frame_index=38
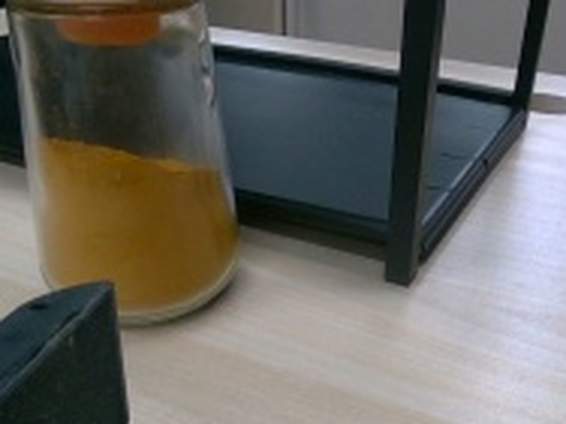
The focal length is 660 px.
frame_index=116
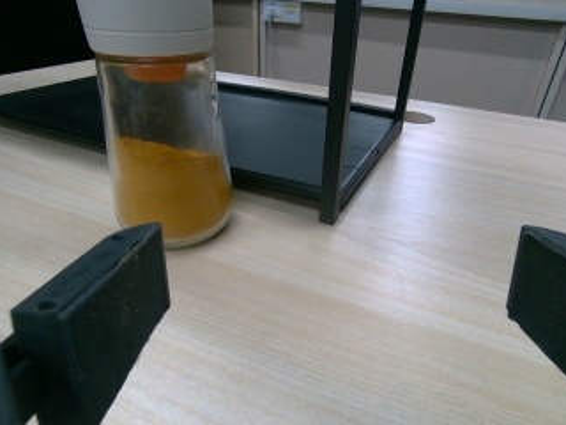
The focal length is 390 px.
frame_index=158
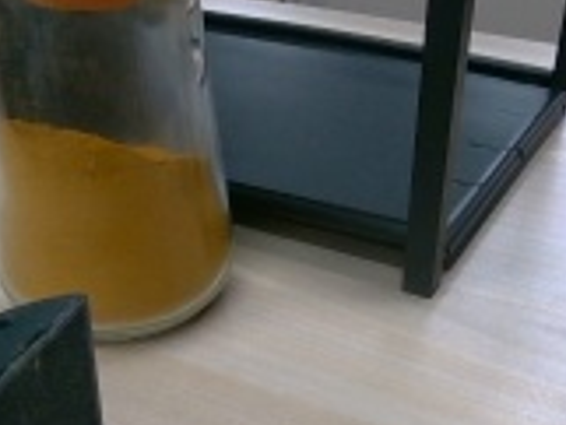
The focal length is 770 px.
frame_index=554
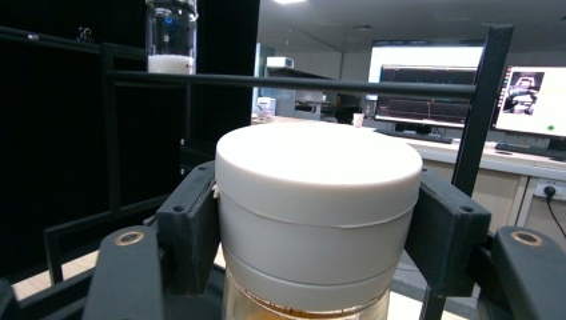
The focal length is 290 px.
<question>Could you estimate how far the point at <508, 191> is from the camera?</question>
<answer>About 1228 millimetres</answer>
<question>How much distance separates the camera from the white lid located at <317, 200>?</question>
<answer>About 64 millimetres</answer>
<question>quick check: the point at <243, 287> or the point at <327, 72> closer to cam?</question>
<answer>The point at <243, 287></answer>
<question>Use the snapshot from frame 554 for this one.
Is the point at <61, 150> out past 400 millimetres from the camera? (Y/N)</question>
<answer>Y</answer>
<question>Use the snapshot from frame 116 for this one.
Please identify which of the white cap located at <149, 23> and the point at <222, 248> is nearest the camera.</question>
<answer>The white cap located at <149, 23></answer>
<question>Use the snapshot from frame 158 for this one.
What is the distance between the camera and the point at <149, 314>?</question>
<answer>About 247 millimetres</answer>
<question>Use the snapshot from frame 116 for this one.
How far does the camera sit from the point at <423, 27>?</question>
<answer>About 1380 millimetres</answer>
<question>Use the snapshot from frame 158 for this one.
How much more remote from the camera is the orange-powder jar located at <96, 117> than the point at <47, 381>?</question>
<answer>About 145 millimetres</answer>
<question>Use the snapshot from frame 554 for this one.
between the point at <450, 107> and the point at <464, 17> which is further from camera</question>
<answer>The point at <464, 17></answer>
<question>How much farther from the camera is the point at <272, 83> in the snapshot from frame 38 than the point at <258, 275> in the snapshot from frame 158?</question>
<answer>202 millimetres</answer>
